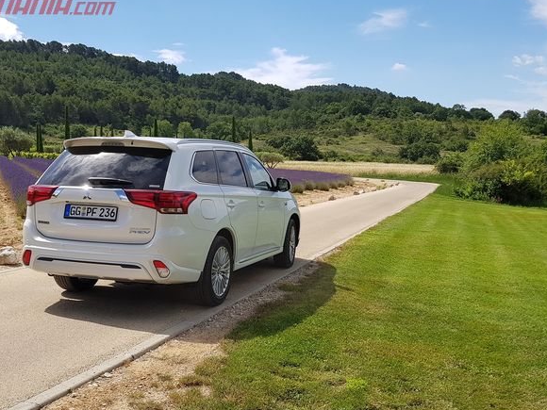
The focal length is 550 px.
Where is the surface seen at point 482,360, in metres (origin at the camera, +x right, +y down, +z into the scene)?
(1.84, 1.37, 4.89)

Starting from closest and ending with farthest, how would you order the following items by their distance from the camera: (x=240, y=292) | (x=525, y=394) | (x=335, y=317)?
(x=525, y=394) → (x=335, y=317) → (x=240, y=292)

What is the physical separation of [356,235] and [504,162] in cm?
3908

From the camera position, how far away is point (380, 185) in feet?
168

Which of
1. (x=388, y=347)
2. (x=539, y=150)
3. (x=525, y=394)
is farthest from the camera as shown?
(x=539, y=150)

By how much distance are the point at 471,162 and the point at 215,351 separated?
53653 mm

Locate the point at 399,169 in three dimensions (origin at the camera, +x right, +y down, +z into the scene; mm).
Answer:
(17447, -4969, 76720)

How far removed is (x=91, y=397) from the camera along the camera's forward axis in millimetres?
3858

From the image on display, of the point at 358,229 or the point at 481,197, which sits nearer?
the point at 358,229

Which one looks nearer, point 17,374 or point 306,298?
point 17,374

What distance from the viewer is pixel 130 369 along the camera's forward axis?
4.47 meters

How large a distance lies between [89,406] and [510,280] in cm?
755

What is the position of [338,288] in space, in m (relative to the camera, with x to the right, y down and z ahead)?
(0.89, 1.16, 7.62)

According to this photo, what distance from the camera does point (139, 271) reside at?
18.4 ft

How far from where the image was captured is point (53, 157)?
4687 centimetres

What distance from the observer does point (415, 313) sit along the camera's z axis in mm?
6474

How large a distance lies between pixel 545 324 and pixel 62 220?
5.52 meters

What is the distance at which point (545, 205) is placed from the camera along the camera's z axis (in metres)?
47.7

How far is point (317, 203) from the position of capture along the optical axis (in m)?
26.9

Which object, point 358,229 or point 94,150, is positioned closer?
point 94,150

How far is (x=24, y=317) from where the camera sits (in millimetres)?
5785

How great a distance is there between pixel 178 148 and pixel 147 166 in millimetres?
421

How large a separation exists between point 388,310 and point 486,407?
265cm
